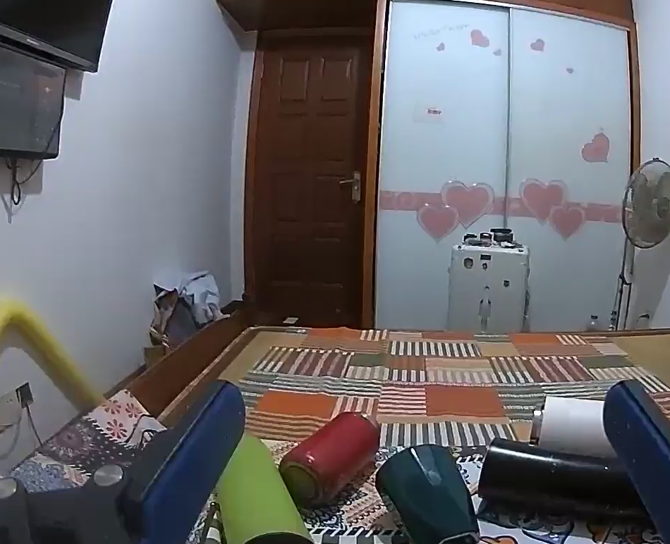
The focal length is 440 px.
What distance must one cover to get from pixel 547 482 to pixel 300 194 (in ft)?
9.105

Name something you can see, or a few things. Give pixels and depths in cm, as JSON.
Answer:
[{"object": "black flask", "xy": [556, 482], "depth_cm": 30.4}, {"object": "white cup", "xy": [573, 426], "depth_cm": 35.5}, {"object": "dark teal faceted cup", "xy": [431, 499], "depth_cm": 29.6}, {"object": "striped patchwork mat", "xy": [460, 377], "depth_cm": 111.0}, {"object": "green cup", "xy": [266, 518], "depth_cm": 27.1}]

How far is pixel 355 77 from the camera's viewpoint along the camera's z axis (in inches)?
108.81

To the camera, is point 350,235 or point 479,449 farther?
point 350,235

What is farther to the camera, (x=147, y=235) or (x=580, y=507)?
(x=147, y=235)

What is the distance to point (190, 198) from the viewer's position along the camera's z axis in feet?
7.709

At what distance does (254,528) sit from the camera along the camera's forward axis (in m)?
0.260

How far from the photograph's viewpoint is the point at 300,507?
37.2 centimetres

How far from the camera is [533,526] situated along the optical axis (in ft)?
1.012

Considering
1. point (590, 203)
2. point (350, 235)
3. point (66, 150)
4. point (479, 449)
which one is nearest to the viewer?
point (479, 449)

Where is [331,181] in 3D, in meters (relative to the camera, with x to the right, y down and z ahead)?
(-0.031, -0.610, 2.904)

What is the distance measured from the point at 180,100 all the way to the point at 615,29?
253.2 centimetres

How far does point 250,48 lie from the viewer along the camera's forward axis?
9.261 feet

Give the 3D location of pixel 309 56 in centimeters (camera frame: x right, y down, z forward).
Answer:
(-23.7, -150.0, 279.5)

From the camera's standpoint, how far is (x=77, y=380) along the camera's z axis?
1288mm

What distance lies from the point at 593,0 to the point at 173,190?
263.1 centimetres

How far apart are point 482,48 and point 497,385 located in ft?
6.169

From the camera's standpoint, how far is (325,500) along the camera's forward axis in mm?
362
